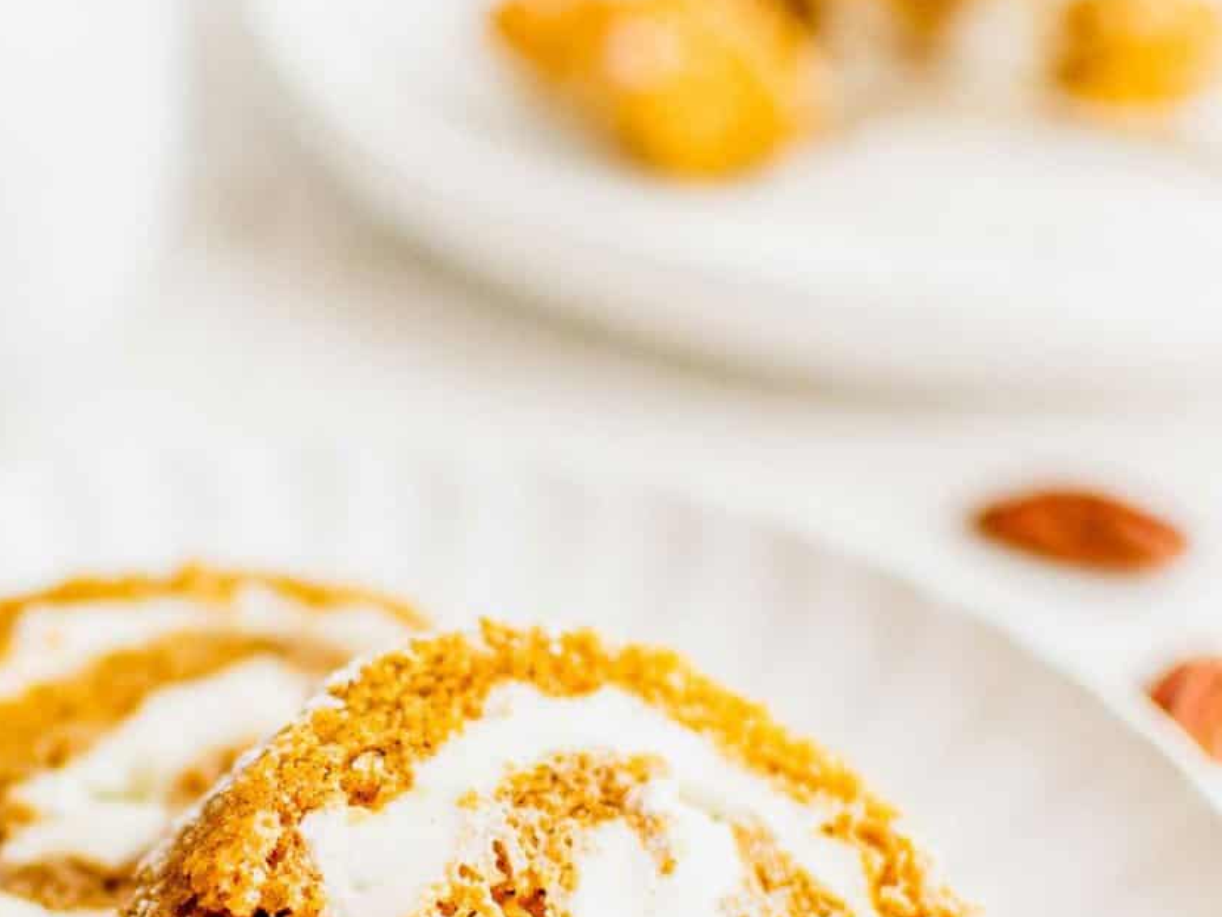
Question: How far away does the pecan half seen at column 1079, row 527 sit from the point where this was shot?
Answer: 20.9 in

